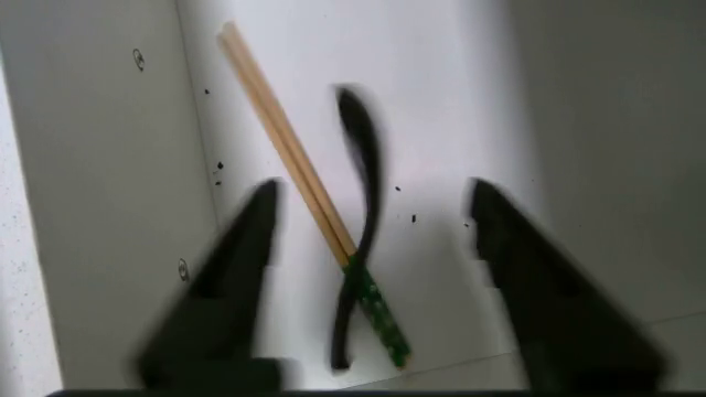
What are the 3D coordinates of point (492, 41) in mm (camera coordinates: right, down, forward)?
(86, -95, 218)

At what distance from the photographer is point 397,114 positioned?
8.76 inches

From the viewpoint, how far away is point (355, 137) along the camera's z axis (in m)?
0.225

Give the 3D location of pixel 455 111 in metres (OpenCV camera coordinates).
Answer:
(0.063, -0.052, 0.220)

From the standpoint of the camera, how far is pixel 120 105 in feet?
0.492

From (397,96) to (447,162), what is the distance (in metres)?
0.051

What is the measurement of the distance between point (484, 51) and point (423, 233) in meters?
0.117

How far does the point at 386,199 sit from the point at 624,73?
15.8 cm

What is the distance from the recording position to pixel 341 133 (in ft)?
0.739

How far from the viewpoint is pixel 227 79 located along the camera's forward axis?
0.227 metres

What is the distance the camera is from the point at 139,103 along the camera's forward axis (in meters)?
0.164

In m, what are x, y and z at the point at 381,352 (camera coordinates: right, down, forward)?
(0.018, 0.099, 0.227)

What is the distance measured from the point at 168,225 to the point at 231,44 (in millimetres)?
127

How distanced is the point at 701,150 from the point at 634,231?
6.1 centimetres

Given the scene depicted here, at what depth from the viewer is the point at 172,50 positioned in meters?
0.206

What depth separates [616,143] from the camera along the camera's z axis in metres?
0.211

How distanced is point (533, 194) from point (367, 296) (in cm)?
11.9

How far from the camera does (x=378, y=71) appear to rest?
0.222 meters
